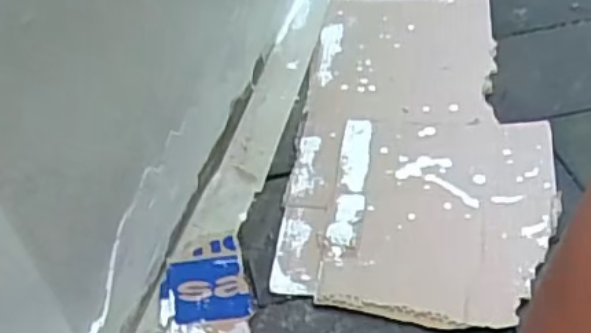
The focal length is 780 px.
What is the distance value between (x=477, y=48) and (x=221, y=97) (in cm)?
29.7

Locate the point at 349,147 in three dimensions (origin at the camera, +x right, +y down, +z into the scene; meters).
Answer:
(0.052, -0.018, 0.746)

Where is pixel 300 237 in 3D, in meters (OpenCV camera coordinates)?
(0.004, 0.061, 0.670)

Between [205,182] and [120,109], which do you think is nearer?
[120,109]

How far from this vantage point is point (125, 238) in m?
0.582

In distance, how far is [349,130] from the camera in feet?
2.509

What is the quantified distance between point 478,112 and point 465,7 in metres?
0.204

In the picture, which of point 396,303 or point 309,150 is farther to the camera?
point 309,150

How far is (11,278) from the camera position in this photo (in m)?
0.419

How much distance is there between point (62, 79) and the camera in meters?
0.466

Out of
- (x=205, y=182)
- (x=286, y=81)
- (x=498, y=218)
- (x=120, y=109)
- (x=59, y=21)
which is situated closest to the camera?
(x=59, y=21)

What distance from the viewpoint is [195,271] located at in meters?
0.647

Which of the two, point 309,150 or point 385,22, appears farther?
point 385,22

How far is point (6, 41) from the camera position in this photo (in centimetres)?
40.4

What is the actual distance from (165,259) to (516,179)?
1.034 ft

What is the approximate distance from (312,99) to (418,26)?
0.605 ft

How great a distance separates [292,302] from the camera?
62.4 cm

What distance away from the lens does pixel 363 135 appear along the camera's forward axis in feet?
2.485

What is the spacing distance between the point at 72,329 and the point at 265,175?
0.891 feet

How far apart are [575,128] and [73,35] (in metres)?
0.491

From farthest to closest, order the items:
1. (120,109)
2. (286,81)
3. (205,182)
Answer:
1. (286,81)
2. (205,182)
3. (120,109)

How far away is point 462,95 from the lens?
79.7cm

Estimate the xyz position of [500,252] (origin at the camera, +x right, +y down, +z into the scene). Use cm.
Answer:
(16.7, 7.0, 63.4)
